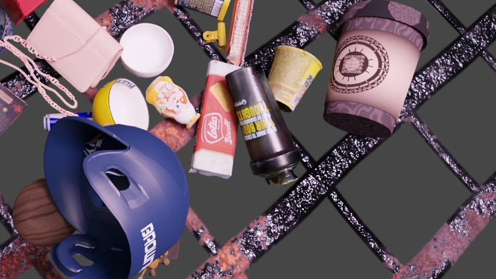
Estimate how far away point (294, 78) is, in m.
0.95
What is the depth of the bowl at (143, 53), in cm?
99.6
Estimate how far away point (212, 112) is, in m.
0.96
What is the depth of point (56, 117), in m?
0.93
